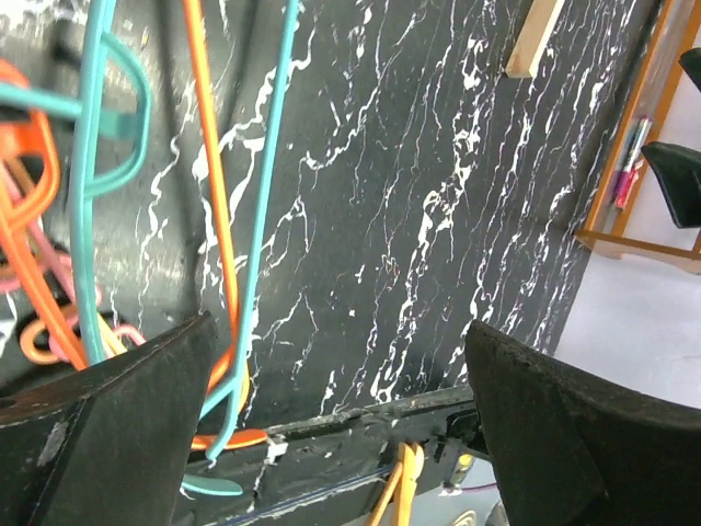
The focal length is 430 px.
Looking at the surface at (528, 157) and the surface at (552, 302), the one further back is the surface at (552, 302).
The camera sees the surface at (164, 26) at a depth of 202 millimetres.
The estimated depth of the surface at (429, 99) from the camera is 345 millimetres.
